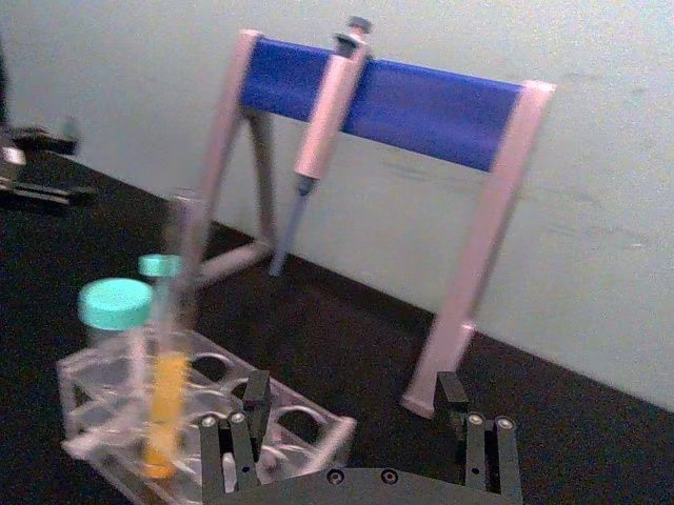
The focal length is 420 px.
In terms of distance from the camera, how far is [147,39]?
622 mm

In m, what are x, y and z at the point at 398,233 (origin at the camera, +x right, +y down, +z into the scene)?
(0.080, -0.025, 0.518)

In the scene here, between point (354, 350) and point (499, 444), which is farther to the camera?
point (354, 350)

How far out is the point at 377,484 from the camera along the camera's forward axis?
0.322ft

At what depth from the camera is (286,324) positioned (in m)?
0.442

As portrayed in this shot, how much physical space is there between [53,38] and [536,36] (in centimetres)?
78.1

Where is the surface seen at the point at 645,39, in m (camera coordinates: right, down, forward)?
(0.265, -0.182, 0.351)

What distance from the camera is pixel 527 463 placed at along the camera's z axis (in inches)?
12.99

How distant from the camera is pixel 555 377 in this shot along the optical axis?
17.29 inches

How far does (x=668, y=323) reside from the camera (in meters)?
0.406

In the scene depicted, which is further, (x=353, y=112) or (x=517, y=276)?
(x=517, y=276)

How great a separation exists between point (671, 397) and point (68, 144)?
0.658 metres

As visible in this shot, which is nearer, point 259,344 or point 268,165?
point 259,344

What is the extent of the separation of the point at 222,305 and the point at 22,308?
183mm

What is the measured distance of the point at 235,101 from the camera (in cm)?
41.9

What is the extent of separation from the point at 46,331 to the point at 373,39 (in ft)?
1.444

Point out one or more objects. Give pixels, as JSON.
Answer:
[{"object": "tube", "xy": [169, 362]}, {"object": "rack", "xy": [317, 426]}]

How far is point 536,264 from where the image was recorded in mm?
448
